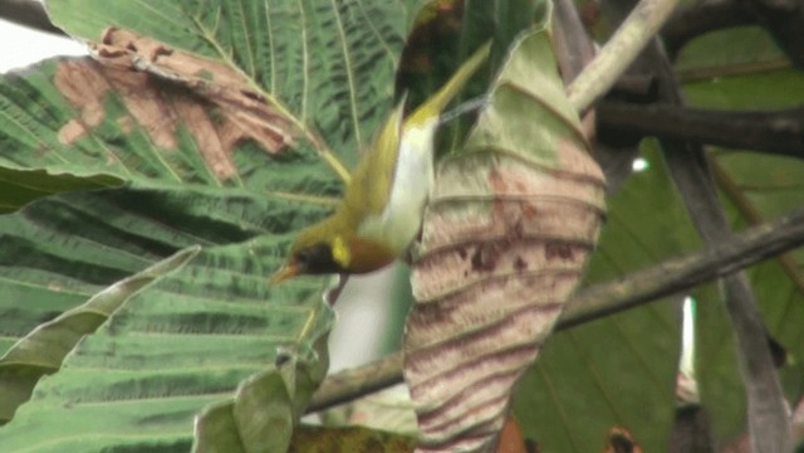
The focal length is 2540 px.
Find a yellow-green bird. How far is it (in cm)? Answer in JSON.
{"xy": [380, 193], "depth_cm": 97.8}
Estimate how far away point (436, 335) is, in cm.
78.0
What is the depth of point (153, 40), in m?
1.00
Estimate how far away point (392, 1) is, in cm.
102.6
